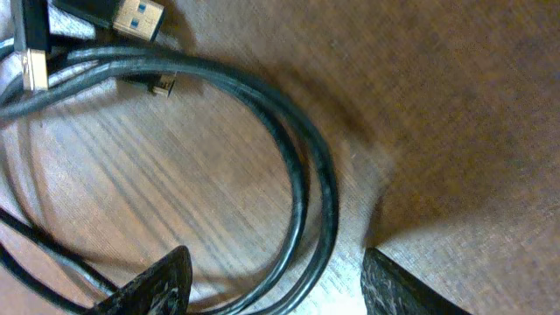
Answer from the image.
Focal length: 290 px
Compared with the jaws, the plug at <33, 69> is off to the left.
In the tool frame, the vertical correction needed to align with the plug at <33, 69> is 5.8 centimeters up.
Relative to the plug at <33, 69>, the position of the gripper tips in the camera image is lower.
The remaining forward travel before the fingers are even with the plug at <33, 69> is 3.1 centimeters.
